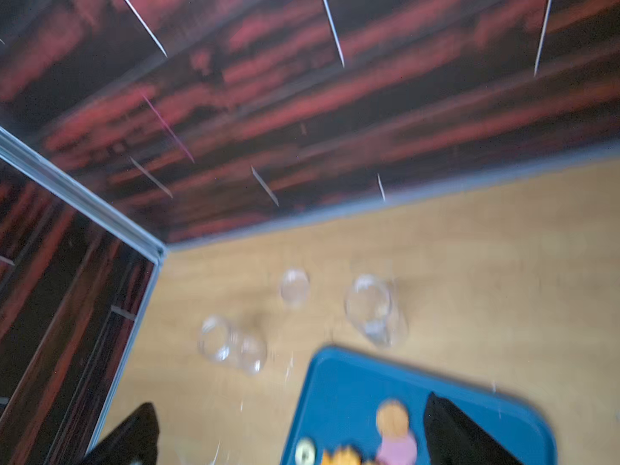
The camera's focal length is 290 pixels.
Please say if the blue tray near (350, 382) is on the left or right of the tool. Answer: right
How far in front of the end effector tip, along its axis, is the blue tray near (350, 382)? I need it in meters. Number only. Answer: 0.250
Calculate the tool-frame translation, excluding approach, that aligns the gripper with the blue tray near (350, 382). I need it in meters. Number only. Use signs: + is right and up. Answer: (0.092, -0.275)
